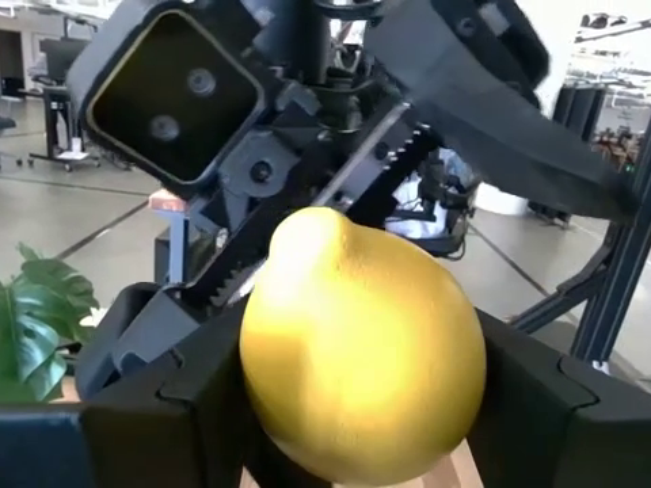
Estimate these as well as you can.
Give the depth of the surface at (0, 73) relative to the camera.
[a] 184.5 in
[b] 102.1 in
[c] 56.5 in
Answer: a
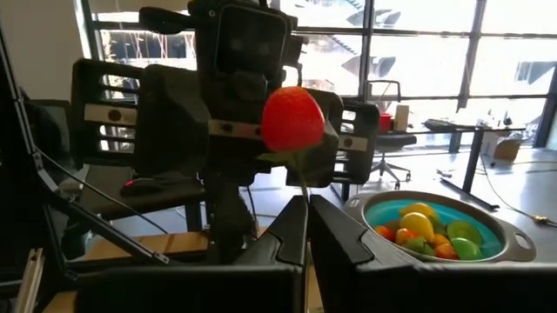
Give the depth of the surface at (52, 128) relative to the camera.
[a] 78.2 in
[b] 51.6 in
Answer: b
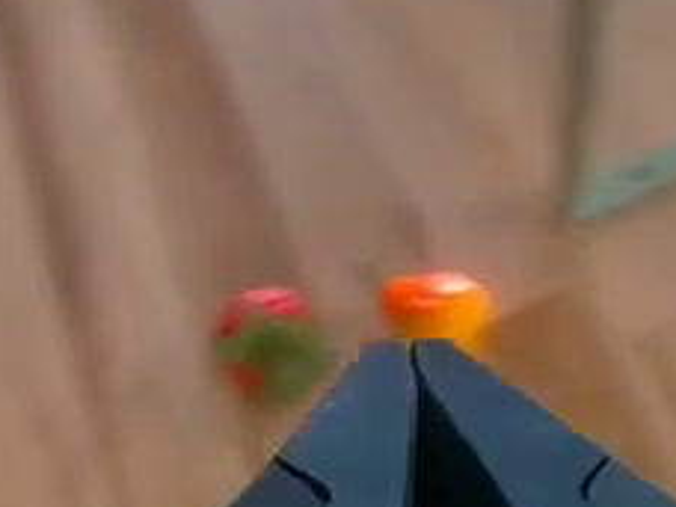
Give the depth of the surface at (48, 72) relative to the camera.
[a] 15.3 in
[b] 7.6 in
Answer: a
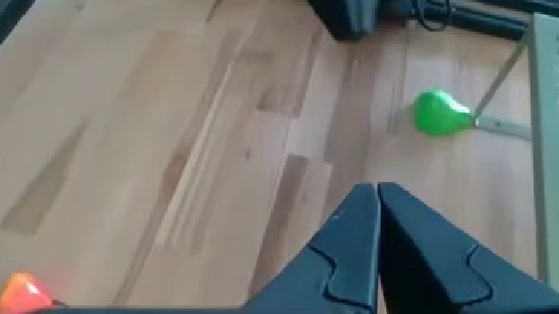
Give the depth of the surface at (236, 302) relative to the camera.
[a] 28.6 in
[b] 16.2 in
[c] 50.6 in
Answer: b
